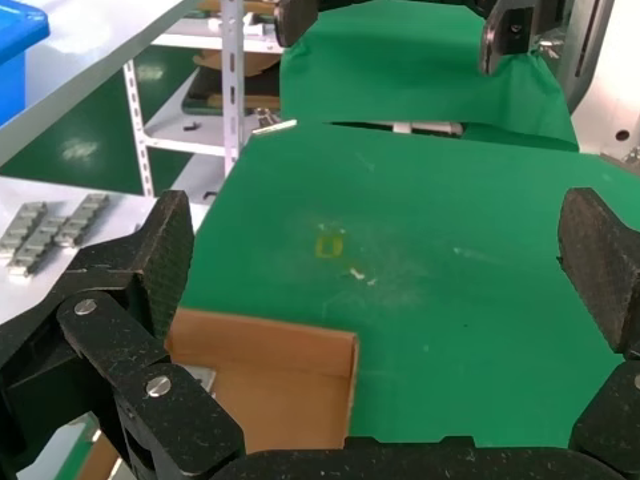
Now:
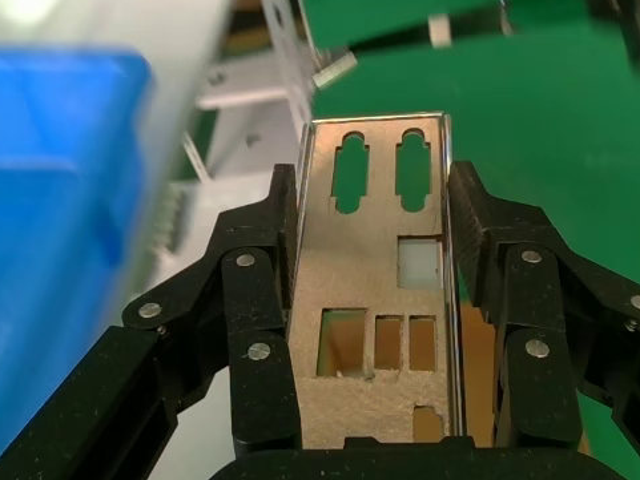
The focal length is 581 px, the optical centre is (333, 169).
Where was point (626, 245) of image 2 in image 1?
[460, 321]
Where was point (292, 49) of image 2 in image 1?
[241, 97]
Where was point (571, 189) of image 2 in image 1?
[433, 267]
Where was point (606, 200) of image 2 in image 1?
[458, 283]
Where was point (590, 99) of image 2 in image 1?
[478, 202]
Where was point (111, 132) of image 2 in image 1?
[8, 43]
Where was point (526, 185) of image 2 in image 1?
[396, 255]
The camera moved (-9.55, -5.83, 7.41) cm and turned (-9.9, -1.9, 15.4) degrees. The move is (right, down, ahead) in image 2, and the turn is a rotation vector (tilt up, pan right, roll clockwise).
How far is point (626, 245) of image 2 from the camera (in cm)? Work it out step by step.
In image 1: (460, 321)
Lens distortion: small
Corrected for the turn = (460, 321) rotated by (9.9, 1.9, -15.4) degrees = (499, 179)
Shift in x = 499 - 626 = -127 px
Pixels from centre = 499 - 333 = 166 px
Depth = (focal length * move right - pixels from centre * move ahead) / shift = (581 * (-9.55) - 166 * 7.41) / (-127) = (-5548.55 - 1230.06) / (-127) = -6778.61 / (-127) = 53.4 cm
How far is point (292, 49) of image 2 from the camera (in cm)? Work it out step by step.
In image 1: (241, 97)
Lens distortion: small
Corrected for the turn = (241, 97) rotated by (9.9, 1.9, -15.4) degrees = (228, 19)
Shift in x = 228 - 292 = -64 px
Pixels from centre = 228 - 333 = -105 px
Depth = (focal length * move right - pixels from centre * move ahead) / shift = (581 * (-9.55) - (-105) * 7.41) / (-64) = (-5548.55 - (-778.05)) / (-64) = -4770.5 / (-64) = 74.5 cm
